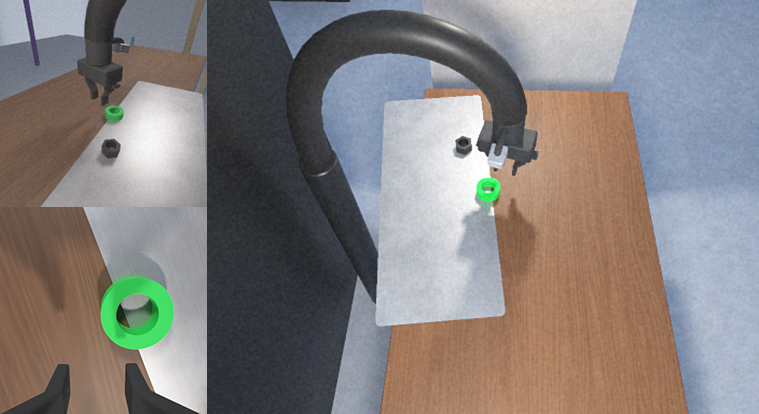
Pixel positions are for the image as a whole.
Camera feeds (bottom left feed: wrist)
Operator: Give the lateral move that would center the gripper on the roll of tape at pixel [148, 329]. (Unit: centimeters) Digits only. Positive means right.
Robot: +4.0
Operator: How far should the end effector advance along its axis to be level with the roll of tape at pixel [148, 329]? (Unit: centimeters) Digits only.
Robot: 3.7
